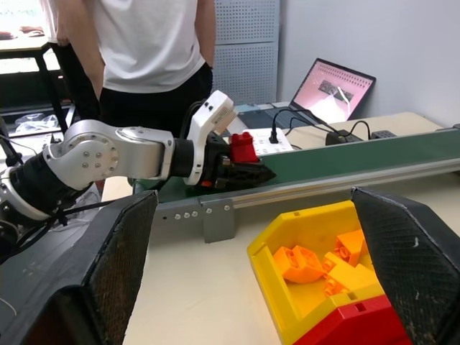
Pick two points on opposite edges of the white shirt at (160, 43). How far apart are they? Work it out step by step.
Actual span ~ 29.3 cm
Endpoints: (100, 47), (198, 42)
Span in the image = sqrt((198 - 100)**2 + (47 - 42)**2) = 98 px
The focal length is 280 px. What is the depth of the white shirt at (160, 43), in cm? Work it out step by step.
Depth = focal length * actual span / span in the image = 280 * 29.3 / 98 = 83.7 cm
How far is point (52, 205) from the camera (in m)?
0.30
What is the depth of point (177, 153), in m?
0.33
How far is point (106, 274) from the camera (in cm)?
6.3
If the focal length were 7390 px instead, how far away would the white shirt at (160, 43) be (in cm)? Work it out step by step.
Depth = focal length * actual span / span in the image = 7390 * 29.3 / 98 = 2209.5 cm
